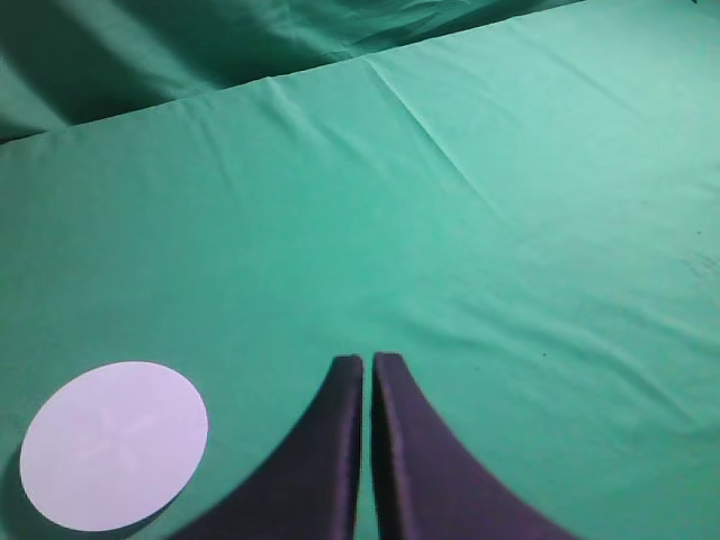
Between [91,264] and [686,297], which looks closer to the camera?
[686,297]

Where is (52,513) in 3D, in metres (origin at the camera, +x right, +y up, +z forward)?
(-0.190, -0.162, 0.344)

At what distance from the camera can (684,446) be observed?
1.220 ft

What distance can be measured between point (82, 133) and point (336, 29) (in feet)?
1.092

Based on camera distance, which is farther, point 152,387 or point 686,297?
point 686,297

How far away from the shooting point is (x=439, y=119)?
62.4 centimetres

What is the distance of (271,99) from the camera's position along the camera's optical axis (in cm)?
66.1

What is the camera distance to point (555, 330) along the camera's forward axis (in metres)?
0.434

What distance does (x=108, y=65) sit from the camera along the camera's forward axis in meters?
0.626

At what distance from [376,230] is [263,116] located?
22.4cm

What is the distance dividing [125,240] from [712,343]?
0.498m

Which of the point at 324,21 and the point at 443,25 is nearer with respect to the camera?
the point at 324,21

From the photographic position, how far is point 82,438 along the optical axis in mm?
377

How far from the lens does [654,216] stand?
513 mm

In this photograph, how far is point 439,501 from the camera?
0.068m

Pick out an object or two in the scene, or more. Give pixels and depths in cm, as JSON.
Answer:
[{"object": "plate", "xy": [114, 443], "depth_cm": 37.6}]

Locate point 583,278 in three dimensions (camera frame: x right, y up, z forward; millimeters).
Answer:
(188, -23, 468)

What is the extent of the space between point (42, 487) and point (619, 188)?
532 millimetres
